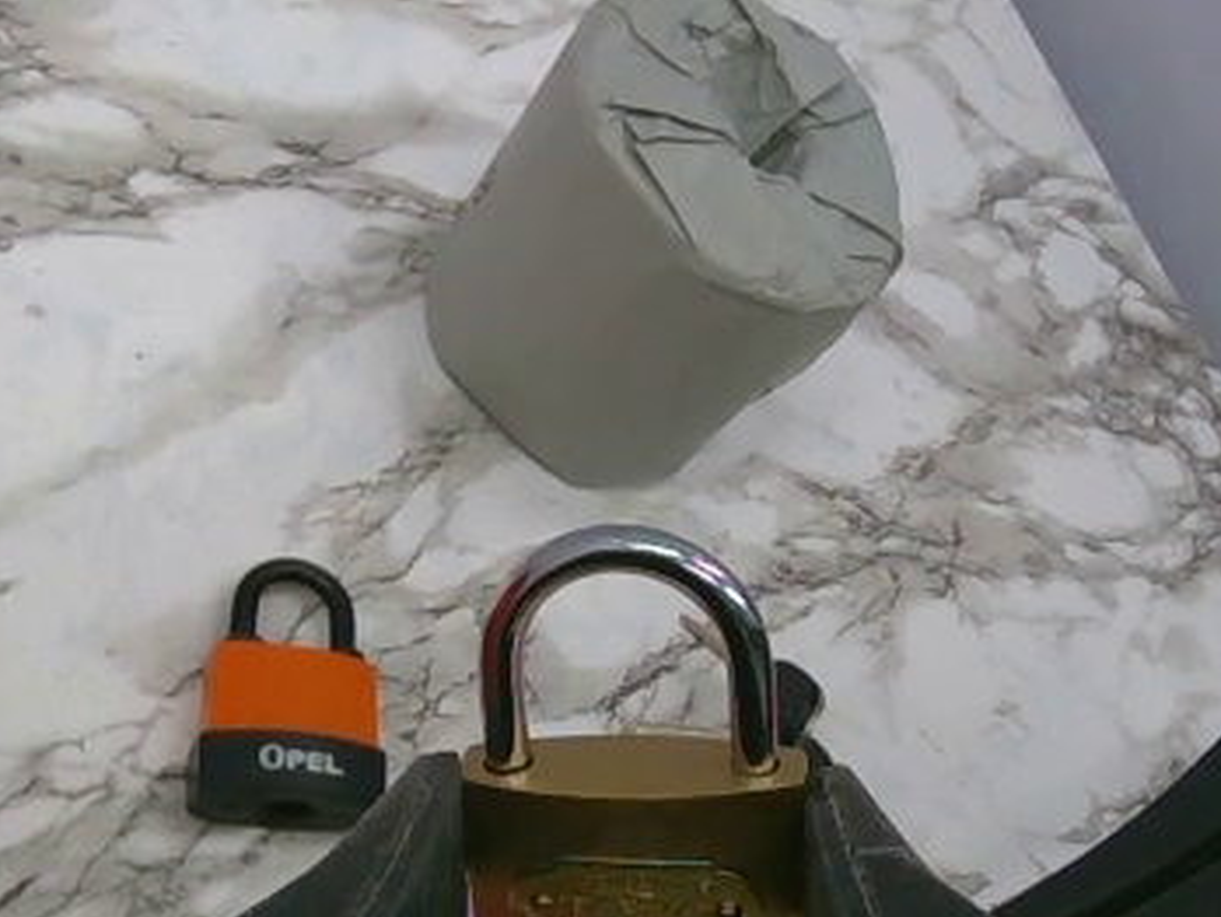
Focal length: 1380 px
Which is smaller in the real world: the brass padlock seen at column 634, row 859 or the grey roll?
brass padlock
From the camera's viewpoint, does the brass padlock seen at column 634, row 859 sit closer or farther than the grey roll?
closer
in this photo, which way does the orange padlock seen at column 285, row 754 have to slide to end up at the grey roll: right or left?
right
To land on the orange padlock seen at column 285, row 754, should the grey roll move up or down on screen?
down
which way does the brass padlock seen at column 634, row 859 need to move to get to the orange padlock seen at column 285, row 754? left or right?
left
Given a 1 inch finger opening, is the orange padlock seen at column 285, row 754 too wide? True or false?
true
